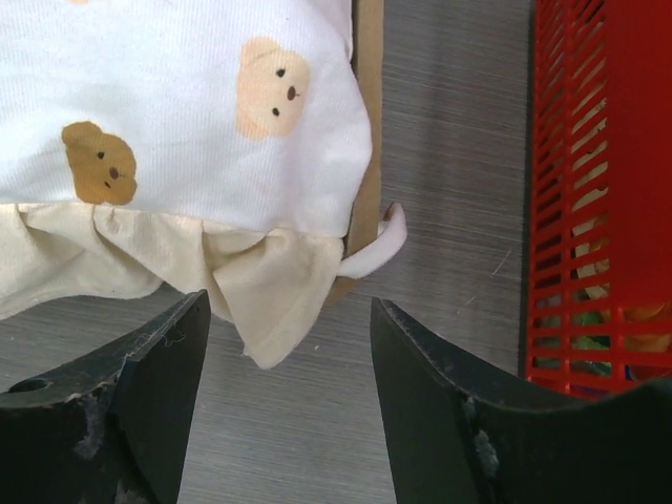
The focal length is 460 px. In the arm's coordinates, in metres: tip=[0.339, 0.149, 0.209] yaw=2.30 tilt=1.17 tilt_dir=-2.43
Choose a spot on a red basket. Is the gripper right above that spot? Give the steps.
Red basket: at (632, 277)
Spot straight below the gripper: (281, 334)
Error right in the image ≈ 0.182 m
Error up in the image ≈ 0.028 m
Image right, in the arm's axes = (cos(yaw), sin(yaw)) = (cos(2.30), sin(2.30)) = (-0.666, 0.746)
Image up, in the arm's axes = (-sin(yaw), cos(yaw)) = (-0.746, -0.666)
Move = error right × image right + error up × image up = 0.182 × (-0.666, 0.746) + 0.028 × (-0.746, -0.666) = (-0.142, 0.117) m
New position = tip + move = (0.339, 0.149) + (-0.142, 0.117) = (0.197, 0.266) m
Length of the move = √((-0.142)² + 0.117²) = 0.184 m
Lined up (within 0.02 m)? 0.184 ≥ 0.02, so no
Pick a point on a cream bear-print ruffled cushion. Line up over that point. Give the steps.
Cream bear-print ruffled cushion: at (112, 146)
Spot straight below the gripper: (281, 334)
Error right in the image ≈ -0.069 m
Error up in the image ≈ 0.063 m
Image right, in the arm's axes = (cos(yaw), sin(yaw)) = (cos(2.30), sin(2.30)) = (-0.666, 0.746)
Image up, in the arm's axes = (-sin(yaw), cos(yaw)) = (-0.746, -0.666)
Move = error right × image right + error up × image up = -0.069 × (-0.666, 0.746) + 0.063 × (-0.746, -0.666) = (-0.001, -0.093) m
New position = tip + move = (0.339, 0.149) + (-0.001, -0.093) = (0.338, 0.056) m
Length of the move = √((-0.001)² + (-0.093)²) = 0.093 m
Already lined up (within 0.02 m)? 0.093 ≥ 0.02, so no
